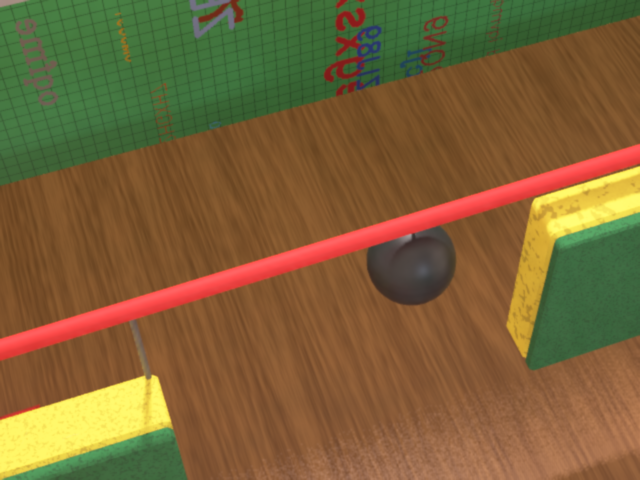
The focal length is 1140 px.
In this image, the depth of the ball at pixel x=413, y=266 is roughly 43.2cm.
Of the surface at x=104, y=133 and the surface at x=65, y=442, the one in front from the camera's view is the surface at x=65, y=442.
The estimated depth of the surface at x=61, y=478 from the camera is 42.7cm.
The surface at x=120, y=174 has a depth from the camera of 68.7cm.
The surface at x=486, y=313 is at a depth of 62.5cm.
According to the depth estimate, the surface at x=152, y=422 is 43.5cm from the camera.
